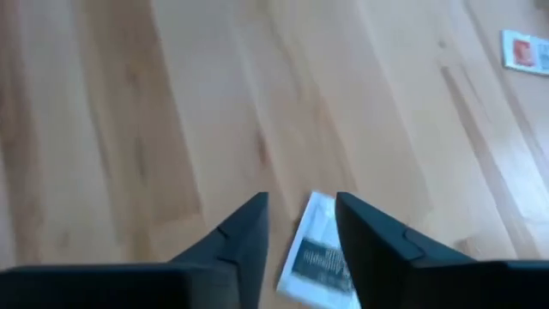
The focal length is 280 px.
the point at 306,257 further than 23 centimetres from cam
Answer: No.
